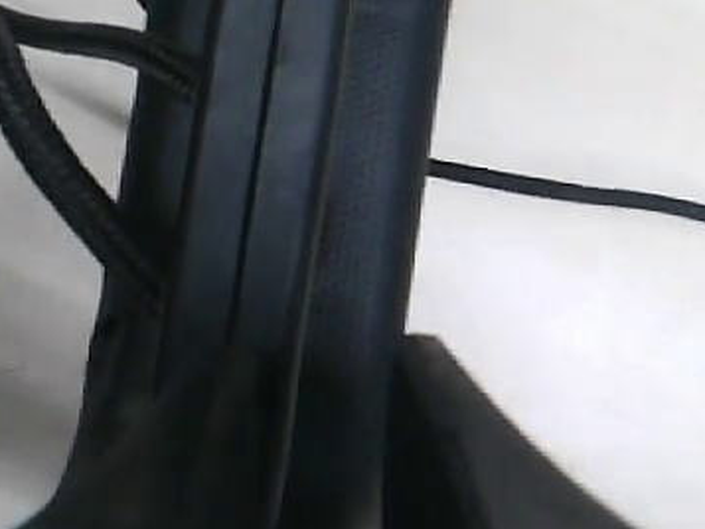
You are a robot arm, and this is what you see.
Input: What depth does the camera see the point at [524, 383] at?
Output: roughly 362mm
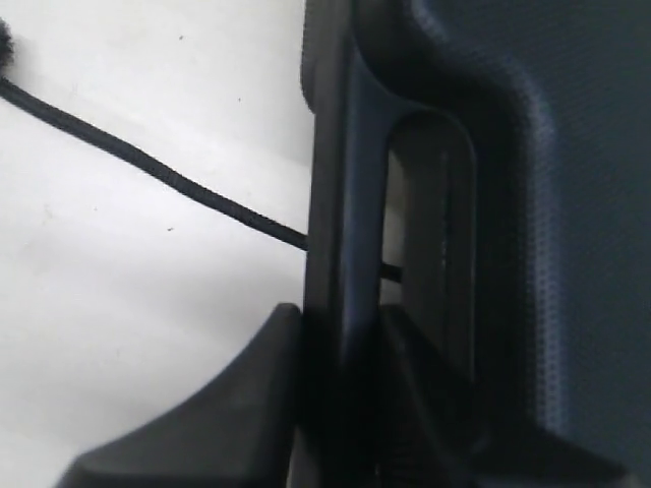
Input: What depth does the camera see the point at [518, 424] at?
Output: roughly 68mm
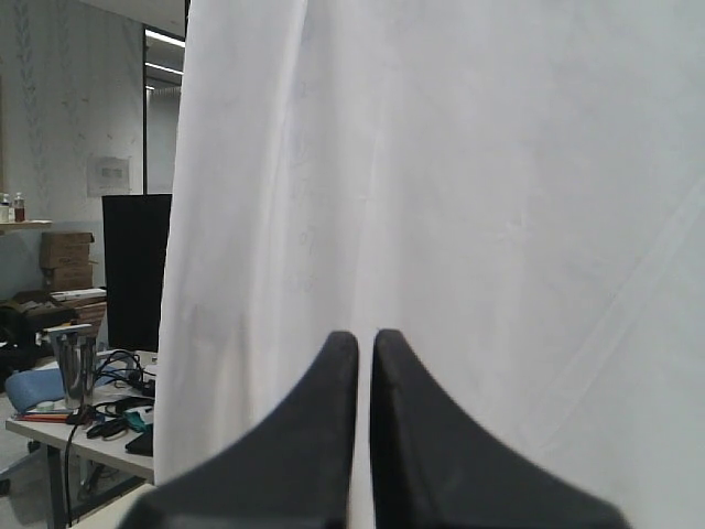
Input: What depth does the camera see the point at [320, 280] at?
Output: roughly 833mm
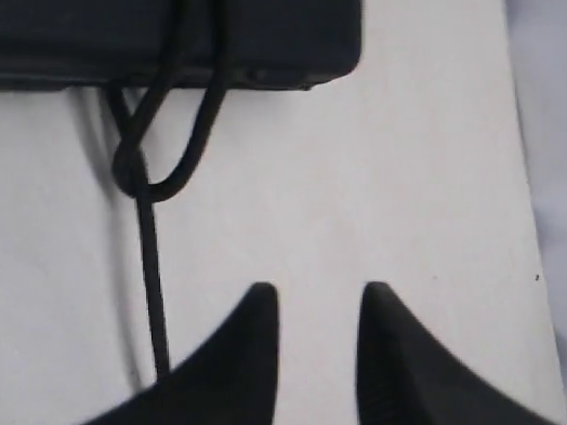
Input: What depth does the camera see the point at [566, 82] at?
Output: roughly 434mm
